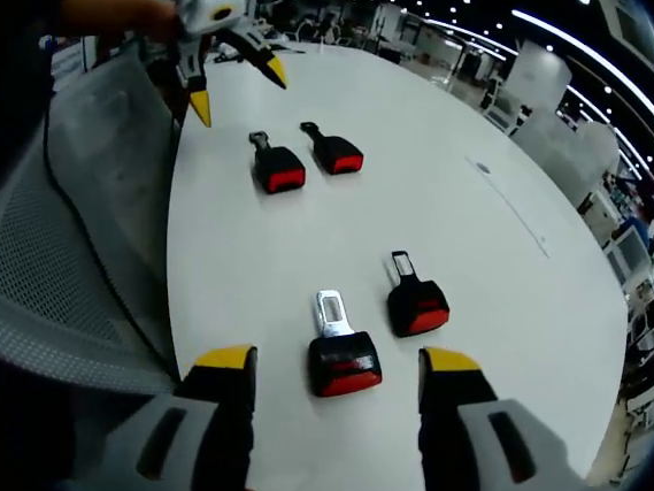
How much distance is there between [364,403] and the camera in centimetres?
16.6

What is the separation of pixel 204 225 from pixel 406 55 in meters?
5.680

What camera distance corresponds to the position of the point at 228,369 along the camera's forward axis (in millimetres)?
80

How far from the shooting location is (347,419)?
0.156 meters

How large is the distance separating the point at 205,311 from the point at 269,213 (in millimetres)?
128

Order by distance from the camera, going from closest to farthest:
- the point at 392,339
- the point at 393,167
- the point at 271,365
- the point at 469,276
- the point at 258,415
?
the point at 258,415, the point at 271,365, the point at 392,339, the point at 469,276, the point at 393,167

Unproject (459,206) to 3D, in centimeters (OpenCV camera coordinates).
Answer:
(21.5, -6.3, 35.1)

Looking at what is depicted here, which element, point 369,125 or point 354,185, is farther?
point 369,125

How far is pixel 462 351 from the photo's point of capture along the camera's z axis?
206 millimetres

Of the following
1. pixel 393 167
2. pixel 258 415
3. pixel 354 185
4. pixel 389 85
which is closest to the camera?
pixel 258 415

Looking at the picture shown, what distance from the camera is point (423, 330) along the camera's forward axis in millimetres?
201

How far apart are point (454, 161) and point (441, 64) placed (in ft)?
18.062

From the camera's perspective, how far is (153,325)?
16.6 cm

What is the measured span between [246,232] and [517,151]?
1038mm

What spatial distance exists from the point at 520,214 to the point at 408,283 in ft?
1.290

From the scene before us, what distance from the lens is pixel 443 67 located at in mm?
3799

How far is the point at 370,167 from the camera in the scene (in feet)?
1.175

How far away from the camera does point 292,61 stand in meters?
0.779

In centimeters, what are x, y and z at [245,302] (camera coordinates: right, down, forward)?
(-7.1, 5.0, 19.9)

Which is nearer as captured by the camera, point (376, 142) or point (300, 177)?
point (300, 177)

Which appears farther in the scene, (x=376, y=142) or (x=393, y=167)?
(x=376, y=142)

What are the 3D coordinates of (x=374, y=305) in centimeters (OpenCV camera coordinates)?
(4.5, 5.7, 22.2)

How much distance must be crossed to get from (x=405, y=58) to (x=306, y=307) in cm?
567.9
